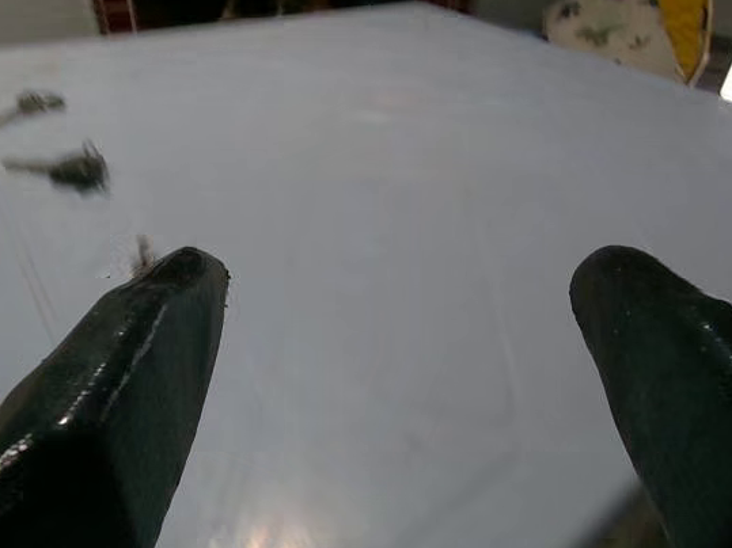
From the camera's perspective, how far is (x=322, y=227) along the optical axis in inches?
13.52

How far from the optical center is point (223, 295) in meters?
0.105

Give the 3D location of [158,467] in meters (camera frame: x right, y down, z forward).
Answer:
(-0.027, 0.025, 0.072)

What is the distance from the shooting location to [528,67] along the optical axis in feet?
2.594

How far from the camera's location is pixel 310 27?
853 millimetres

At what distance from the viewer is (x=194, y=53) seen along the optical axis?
770 millimetres

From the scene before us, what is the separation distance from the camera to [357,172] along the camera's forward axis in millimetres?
409

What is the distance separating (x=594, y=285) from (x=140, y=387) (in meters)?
0.075

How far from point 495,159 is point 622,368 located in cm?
37.6

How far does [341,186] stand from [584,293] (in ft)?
0.989

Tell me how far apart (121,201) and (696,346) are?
35.7cm

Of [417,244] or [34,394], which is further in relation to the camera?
[417,244]

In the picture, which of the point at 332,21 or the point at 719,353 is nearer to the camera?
the point at 719,353

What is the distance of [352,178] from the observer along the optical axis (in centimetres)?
40.0

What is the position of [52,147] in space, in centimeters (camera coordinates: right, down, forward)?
(-24.2, -9.8, 42.2)

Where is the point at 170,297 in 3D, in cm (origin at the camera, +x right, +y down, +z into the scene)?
(-2.7, 0.3, 7.7)

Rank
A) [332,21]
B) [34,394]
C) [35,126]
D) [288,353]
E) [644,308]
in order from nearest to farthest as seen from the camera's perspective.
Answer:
[34,394] < [644,308] < [288,353] < [35,126] < [332,21]

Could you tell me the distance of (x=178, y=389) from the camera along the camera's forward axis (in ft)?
0.255

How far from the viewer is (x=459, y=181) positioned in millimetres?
406

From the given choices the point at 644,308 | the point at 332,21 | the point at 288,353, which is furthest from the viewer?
the point at 332,21

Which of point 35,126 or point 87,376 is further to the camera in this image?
point 35,126

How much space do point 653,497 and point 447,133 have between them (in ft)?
1.410

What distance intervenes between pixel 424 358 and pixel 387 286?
0.056m
